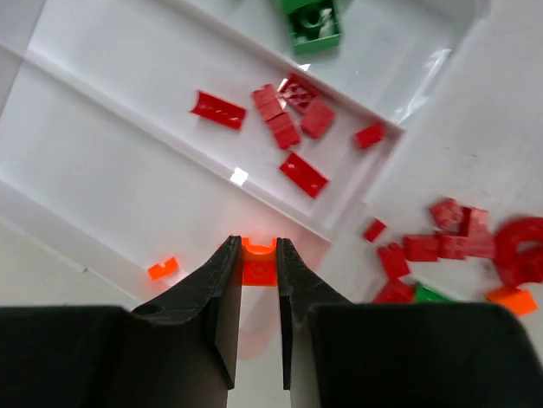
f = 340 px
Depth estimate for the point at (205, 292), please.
0.086 m
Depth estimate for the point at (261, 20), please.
0.226 m
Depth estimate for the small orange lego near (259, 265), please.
0.141 m
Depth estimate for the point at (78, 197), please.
0.259 m
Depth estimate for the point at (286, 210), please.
0.242 m
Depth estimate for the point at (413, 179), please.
0.235 m
